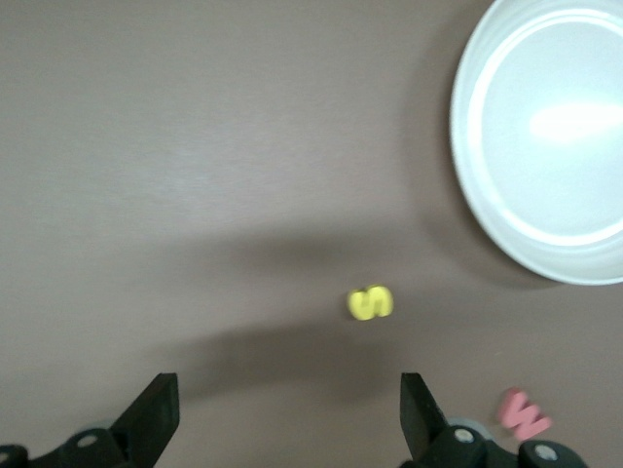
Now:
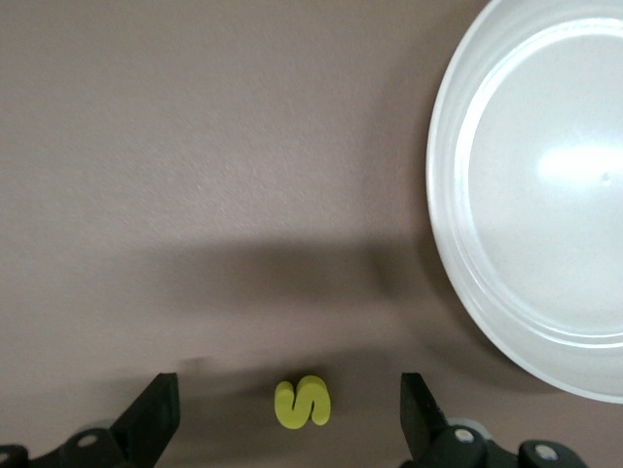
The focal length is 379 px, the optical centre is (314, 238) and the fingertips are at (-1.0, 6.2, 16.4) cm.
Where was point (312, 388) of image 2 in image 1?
[377, 291]
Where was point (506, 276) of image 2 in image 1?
[520, 210]
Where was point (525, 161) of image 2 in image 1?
[520, 119]
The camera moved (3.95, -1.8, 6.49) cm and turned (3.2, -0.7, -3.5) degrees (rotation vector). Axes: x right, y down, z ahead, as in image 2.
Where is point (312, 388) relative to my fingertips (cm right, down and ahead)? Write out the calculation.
Match in image 1: (377, 291)
Lens distortion: small
Without the rotation = (377, 291) rotated by (-3.2, 0.7, 3.5) degrees = (378, 317)
Parallax in y = 317 - 388 = -71 px
Pixels from centre = 317 - 238 = 79 px
Depth = (focal length · move down - pixels from centre · move ahead) / parallax = (379 · (-1.8) - 79 · 6.49) / (-71) = (-682.2 - 512.71) / (-71) = -1194.91 / (-71) = 16.8 cm
Right of the camera = (x - centre x) · depth / focal length = (312 - 314) · 16.8 / 379 = -0.1 cm
Down from the camera = (y - centre y) · depth / focal length = (388 - 238) · 16.8 / 379 = 6.6 cm
From the fingertips = (right, down, depth) - fingertips = (-0.1, 6.6, 16.8) - (-1.0, 6.2, 16.4) = (0.9, 0.4, 0.4) cm
Between the fingers? yes
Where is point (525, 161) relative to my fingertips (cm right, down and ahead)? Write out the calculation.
Match in image 1: (520, 119)
Lens distortion: small
Without the rotation = (520, 119) rotated by (-3.2, 0.7, 3.5) degrees = (529, 154)
Parallax in y = 154 - 161 = -7 px, too small to triangulate
Depth by eye ≈ 17.8 cm
Right of the camera = (x - centre x) · depth / focal length = (525 - 314) · 17.8 / 379 = 9.9 cm
Down from the camera = (y - centre y) · depth / focal length = (161 - 238) · 17.8 / 379 = -3.6 cm
From the fingertips = (right, down, depth) - fingertips = (9.9, -3.6, 17.8) - (-1.0, 6.2, 16.4) = (10.9, -9.8, 1.4) cm
Between the fingers? no
